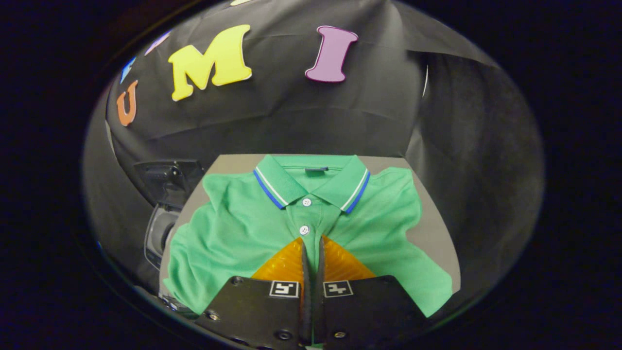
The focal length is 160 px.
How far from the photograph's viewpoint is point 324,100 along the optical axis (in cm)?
50.3

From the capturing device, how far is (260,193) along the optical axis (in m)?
0.179

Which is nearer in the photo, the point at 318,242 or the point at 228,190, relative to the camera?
the point at 318,242

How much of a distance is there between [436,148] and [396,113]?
0.680 feet

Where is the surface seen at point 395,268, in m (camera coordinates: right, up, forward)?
(0.072, -0.095, 0.102)

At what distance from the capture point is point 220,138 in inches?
21.55

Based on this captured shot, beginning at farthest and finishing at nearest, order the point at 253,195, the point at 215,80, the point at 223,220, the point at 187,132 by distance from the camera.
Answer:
1. the point at 187,132
2. the point at 215,80
3. the point at 253,195
4. the point at 223,220

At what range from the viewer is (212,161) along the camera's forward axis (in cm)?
62.5

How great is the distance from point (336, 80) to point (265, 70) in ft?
0.816

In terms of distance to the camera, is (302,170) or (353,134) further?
(353,134)

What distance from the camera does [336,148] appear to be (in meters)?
0.649

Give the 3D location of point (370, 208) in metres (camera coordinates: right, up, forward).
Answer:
(0.061, -0.041, 0.163)

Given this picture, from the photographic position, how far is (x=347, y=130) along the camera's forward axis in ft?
1.903

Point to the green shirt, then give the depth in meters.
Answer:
(243, 233), 0.139 meters

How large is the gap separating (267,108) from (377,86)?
0.406 meters

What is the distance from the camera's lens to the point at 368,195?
0.178 metres

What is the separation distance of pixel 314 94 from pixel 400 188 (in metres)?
0.477

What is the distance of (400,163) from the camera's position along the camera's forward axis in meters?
0.239
